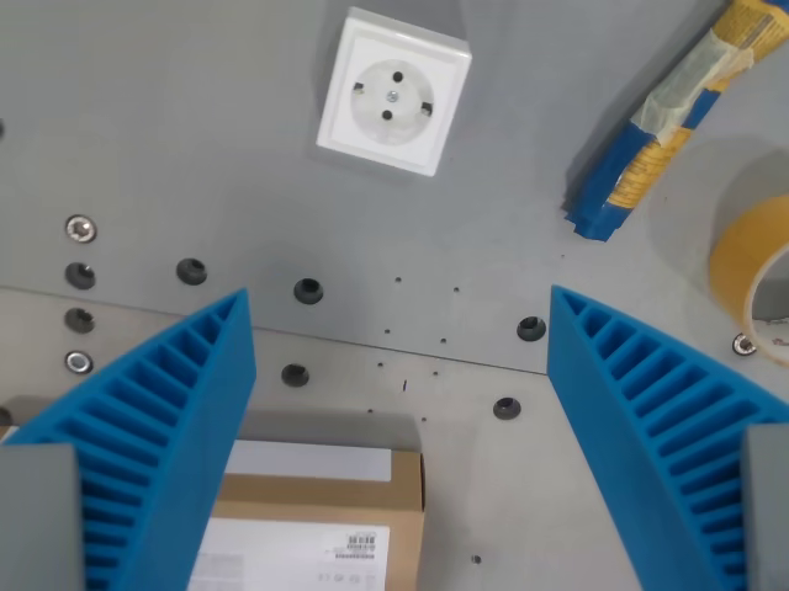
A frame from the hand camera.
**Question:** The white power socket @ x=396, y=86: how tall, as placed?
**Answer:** The white power socket @ x=396, y=86 rises 5.2cm from the table.

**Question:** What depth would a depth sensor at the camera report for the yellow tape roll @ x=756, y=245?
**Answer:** The yellow tape roll @ x=756, y=245 lies at roughly 41.0cm from the camera.

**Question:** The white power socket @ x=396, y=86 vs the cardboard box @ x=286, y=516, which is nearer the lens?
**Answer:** Between the white power socket @ x=396, y=86 and the cardboard box @ x=286, y=516, the one that comes first in depth is the white power socket.

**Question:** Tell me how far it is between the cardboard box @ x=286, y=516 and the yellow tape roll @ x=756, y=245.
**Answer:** In the real scene, the cardboard box @ x=286, y=516 and the yellow tape roll @ x=756, y=245 are separated by 31.0cm, point to point.

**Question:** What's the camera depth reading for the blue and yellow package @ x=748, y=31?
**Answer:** Relative to the camera, the blue and yellow package @ x=748, y=31 sits at a depth of 36.0cm.

